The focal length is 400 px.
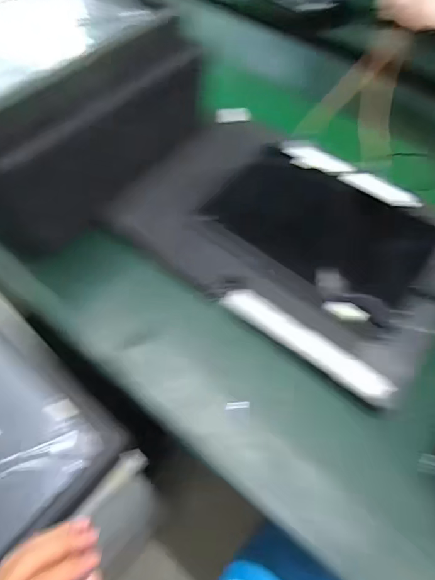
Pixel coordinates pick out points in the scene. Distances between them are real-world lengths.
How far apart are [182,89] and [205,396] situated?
1.183 ft

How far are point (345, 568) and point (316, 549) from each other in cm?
2.9

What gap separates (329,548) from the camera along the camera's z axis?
385 millimetres

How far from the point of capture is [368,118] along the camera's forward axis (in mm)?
483

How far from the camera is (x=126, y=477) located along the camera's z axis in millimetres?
467

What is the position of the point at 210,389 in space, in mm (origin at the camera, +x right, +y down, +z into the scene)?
(-7, 101, 410)

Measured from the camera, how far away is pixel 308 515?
0.393m

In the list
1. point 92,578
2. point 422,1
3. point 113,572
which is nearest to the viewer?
point 92,578

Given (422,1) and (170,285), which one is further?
(422,1)

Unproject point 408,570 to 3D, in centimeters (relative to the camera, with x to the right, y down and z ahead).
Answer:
(17.2, 25.3, 36.3)

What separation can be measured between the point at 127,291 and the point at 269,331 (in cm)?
16.4

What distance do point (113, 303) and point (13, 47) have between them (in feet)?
1.222

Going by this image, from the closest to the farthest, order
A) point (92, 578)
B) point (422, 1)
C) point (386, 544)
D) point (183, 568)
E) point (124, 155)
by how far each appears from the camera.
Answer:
point (92, 578)
point (386, 544)
point (124, 155)
point (422, 1)
point (183, 568)

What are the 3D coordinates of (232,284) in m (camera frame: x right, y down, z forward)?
(0.017, -0.007, 0.459)

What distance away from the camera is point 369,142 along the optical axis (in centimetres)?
49.4

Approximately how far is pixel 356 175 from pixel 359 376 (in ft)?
0.820

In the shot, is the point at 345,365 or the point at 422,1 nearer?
the point at 345,365

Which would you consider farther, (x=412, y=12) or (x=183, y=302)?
(x=412, y=12)

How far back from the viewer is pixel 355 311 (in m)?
0.399

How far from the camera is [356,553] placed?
0.380m

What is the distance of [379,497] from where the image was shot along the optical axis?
0.388 m

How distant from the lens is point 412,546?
367mm

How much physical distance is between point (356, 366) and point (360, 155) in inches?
10.83
